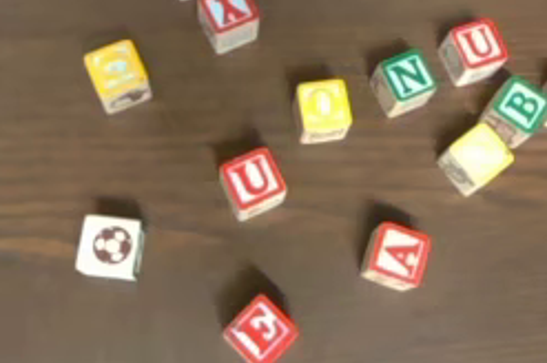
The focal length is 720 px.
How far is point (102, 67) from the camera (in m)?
0.429
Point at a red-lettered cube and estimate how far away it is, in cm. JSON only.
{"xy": [262, 333], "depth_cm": 38.7}
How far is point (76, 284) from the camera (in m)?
0.413
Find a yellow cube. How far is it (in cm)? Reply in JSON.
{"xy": [320, 100], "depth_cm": 43.8}
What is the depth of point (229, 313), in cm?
41.7
